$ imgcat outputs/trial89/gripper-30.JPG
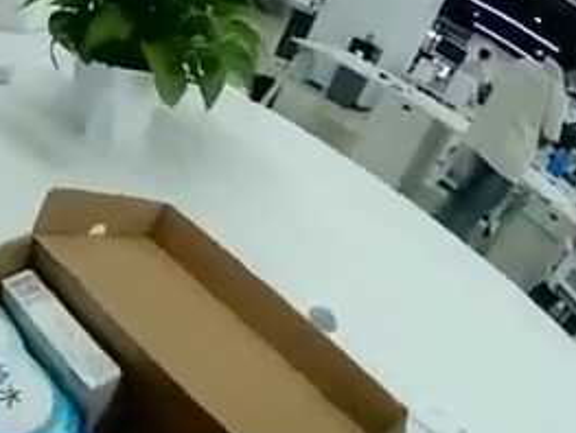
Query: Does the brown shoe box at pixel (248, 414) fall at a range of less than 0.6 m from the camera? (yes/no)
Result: Yes
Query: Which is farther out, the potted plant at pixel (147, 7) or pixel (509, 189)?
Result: pixel (509, 189)
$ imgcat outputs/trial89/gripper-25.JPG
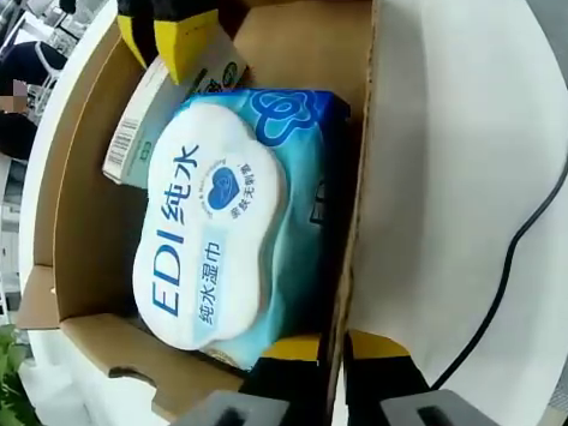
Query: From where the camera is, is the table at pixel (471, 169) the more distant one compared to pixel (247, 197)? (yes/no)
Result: Yes
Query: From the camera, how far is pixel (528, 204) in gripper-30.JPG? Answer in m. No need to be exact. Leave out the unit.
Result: 2.71
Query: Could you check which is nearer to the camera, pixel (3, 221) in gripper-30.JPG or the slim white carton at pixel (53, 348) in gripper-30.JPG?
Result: slim white carton at pixel (53, 348) in gripper-30.JPG
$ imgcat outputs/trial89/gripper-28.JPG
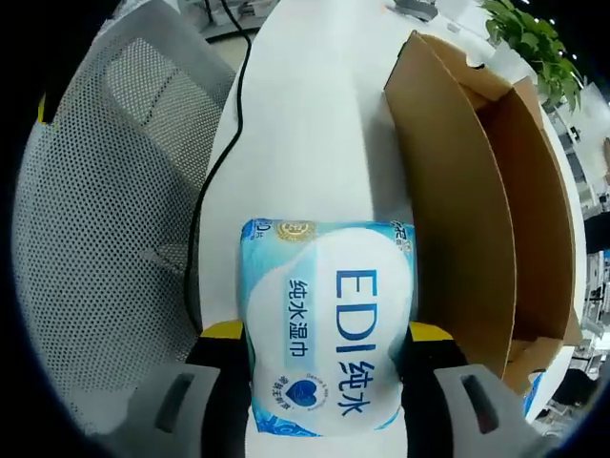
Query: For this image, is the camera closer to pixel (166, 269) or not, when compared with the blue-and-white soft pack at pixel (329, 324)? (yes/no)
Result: No
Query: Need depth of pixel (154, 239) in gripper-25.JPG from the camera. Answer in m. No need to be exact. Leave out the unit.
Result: 0.10
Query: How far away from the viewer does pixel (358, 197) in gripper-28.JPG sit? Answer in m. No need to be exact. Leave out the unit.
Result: 0.15
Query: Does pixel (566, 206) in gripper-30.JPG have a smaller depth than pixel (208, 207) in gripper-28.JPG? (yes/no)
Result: No
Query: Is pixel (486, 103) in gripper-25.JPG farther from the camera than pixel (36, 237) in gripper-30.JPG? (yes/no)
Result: No
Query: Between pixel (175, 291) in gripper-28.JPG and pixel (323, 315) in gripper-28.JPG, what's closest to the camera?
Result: pixel (323, 315) in gripper-28.JPG
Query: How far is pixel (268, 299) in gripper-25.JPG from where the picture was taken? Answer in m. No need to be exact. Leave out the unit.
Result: 0.09
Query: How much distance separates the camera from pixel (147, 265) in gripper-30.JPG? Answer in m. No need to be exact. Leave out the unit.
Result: 0.38
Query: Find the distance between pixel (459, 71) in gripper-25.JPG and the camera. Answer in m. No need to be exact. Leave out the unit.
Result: 0.12
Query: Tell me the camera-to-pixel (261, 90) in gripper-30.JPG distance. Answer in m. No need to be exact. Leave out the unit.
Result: 3.81
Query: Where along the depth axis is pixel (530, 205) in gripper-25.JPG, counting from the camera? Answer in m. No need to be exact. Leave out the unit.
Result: 0.10
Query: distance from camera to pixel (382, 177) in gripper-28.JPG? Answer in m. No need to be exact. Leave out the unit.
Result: 0.15
